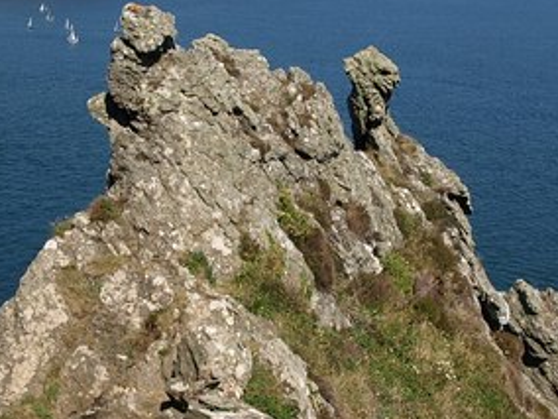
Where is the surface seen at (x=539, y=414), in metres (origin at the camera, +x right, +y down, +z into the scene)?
(7.63, 5.98, 25.96)

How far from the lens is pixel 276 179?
25.7 meters

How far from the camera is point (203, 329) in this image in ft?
59.5

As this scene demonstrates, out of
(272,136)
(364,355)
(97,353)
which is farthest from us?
(272,136)

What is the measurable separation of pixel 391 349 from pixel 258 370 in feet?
21.3

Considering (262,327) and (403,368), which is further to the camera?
(403,368)

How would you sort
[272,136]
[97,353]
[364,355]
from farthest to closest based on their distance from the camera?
1. [272,136]
2. [364,355]
3. [97,353]

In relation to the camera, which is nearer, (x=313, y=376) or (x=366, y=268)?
(x=313, y=376)

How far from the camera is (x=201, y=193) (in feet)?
72.3

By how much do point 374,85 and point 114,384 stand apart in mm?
17992

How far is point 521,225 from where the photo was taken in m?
74.3

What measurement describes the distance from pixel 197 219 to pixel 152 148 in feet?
8.14

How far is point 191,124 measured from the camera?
77.3 ft

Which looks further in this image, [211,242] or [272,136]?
[272,136]

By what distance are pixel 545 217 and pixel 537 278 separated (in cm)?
1420

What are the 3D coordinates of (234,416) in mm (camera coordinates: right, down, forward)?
(-813, 3794, 16461)

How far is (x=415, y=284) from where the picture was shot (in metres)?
26.9

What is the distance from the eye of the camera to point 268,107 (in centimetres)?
2837

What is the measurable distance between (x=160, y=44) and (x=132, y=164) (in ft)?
11.6

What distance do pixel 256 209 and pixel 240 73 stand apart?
7.09 m

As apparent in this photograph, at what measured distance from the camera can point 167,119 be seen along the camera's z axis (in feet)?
76.6

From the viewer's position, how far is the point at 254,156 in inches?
989

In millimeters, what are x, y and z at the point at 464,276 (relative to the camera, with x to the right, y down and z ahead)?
(5841, 2101, 28241)
